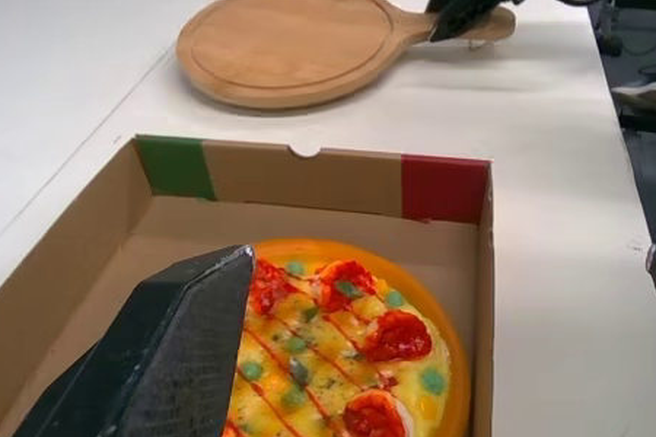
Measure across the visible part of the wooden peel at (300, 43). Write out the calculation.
Actual size ≈ 20.9 cm
Edges: (179, 57), (432, 29)
Size in pixels = √((432 - 179)² + (57 - 29)²) = 255 px
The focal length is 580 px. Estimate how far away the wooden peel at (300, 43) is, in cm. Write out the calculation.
Distance = focal length · actual size / size in pixels = 580 · 20.9 / 255 = 47.5 cm
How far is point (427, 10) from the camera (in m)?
0.493
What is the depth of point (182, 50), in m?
0.472
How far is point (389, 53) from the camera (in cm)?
45.8
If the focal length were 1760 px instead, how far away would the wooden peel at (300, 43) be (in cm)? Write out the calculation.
Distance = focal length · actual size / size in pixels = 1760 · 20.9 / 255 = 144.3 cm
